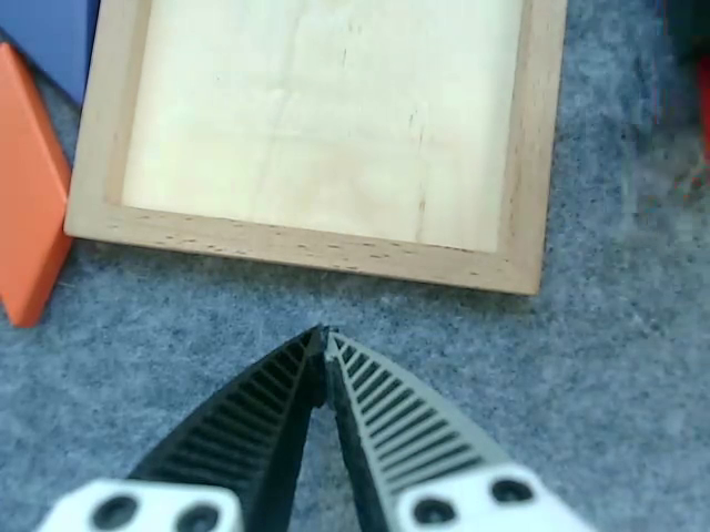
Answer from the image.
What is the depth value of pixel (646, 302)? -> 13.1 centimeters
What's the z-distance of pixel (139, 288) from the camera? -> 13.4 centimeters
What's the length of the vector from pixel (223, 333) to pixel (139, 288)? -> 2.6 centimeters
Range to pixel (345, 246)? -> 12.9 centimeters
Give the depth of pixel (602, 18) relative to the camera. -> 13.9 centimeters
